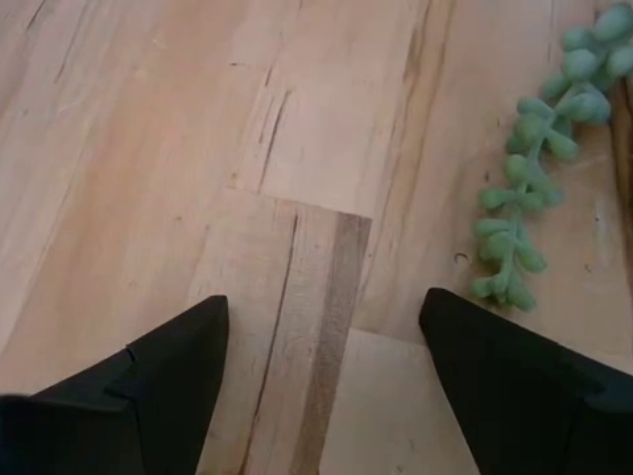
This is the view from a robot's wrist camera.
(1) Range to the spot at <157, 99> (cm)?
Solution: It's about 13.5 cm away.
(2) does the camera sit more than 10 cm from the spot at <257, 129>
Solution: Yes.
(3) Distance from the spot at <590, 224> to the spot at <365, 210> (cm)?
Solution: About 6.1 cm apart.
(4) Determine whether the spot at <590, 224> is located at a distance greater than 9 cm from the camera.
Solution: Yes.
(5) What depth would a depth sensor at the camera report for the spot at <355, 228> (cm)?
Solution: Around 12.0 cm.
